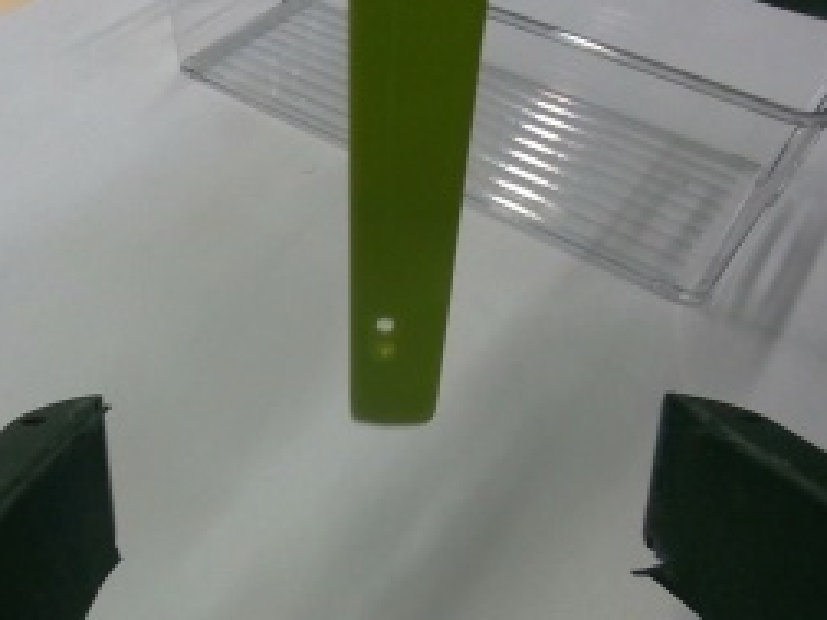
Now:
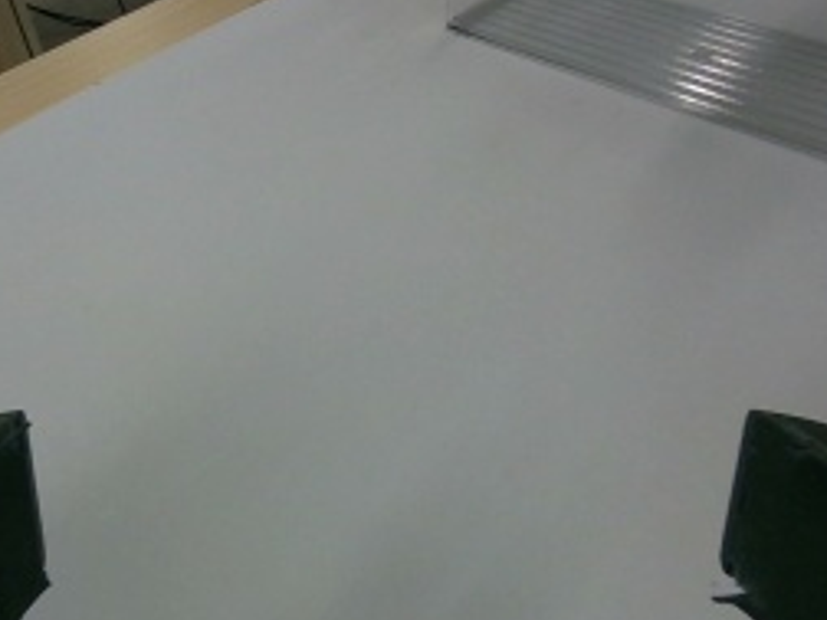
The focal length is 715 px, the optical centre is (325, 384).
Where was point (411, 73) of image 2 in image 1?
[125, 131]
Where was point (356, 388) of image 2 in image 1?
out of view
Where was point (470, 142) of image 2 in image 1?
[174, 226]
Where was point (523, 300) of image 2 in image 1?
[187, 451]
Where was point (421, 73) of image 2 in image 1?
[137, 131]
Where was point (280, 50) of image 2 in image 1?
out of view
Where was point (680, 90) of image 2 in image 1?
hidden
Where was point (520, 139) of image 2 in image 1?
[232, 221]
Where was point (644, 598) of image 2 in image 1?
out of view
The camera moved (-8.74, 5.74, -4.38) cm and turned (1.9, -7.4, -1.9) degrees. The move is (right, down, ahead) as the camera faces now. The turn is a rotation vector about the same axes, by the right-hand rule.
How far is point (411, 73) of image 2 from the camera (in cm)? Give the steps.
In image 1: (125, 131)
Lens distortion: small
Without the rotation = (125, 131) rotated by (-1.9, 7.4, 1.9) degrees = (231, 159)
Shift in x = 231 - 411 = -180 px
Pixels from centre = 231 - 325 = -94 px
Depth = (focal length * move right - pixels from centre * move ahead) / shift = (715 * (-8.74) - (-94) * (-4.38)) / (-180) = (-6249.1 - 411.72) / (-180) = -6660.82 / (-180) = 37.0 cm
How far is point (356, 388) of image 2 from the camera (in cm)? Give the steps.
In image 1: out of view, so can't triangulate
Depth ≈ 24.1 cm
